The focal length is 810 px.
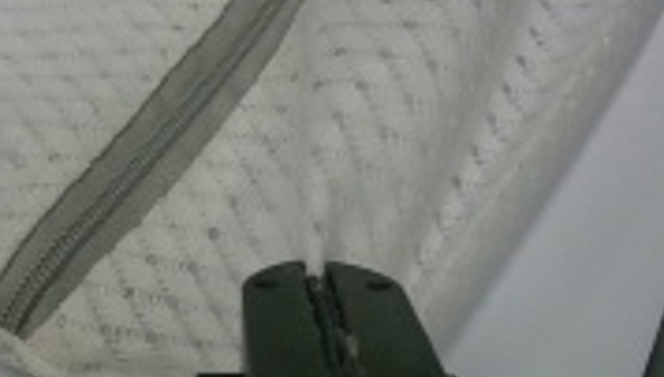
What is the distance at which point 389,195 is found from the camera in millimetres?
141

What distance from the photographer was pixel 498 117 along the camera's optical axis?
0.16m

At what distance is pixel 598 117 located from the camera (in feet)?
0.52

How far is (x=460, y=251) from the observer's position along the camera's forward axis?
13.6 cm

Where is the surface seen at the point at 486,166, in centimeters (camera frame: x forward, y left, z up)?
(15.0, -2.7, 0.4)

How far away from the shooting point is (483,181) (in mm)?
147

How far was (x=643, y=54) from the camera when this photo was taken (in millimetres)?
171

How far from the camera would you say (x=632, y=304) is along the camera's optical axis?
144 millimetres

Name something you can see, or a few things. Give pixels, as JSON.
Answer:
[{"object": "white mesh zippered laundry bag", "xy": [24, 54]}, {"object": "grey zipper", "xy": [184, 91]}]

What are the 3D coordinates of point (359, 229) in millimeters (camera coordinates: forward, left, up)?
(135, -4, -7)

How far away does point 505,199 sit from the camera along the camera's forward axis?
0.14m
